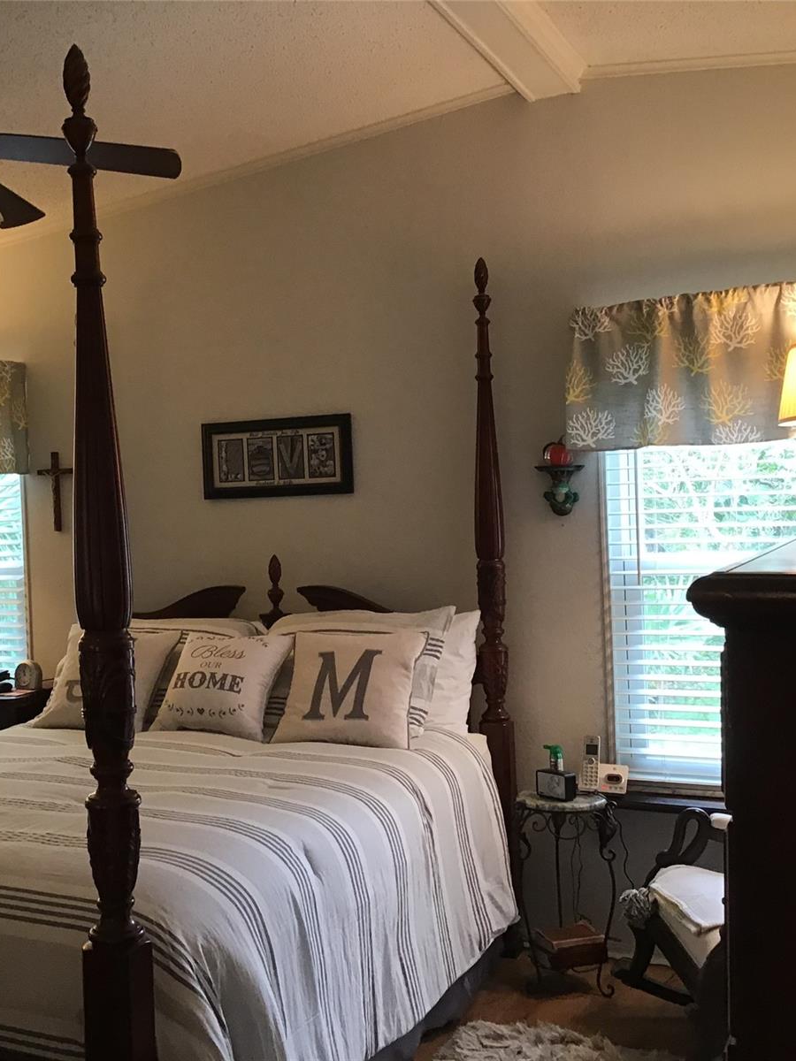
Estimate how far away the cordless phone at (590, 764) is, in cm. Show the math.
Opposite edges: (591, 735), (588, 793)
True span parallel to the image plane ≈ 17.2 cm
Span in the image = √((591 - 588)² + (793 - 735)²) = 58 px
Focal length ≈ 1270 px
Depth = focal length · true span / span in the image = 1270 · 17.2 / 58 = 376.6 cm
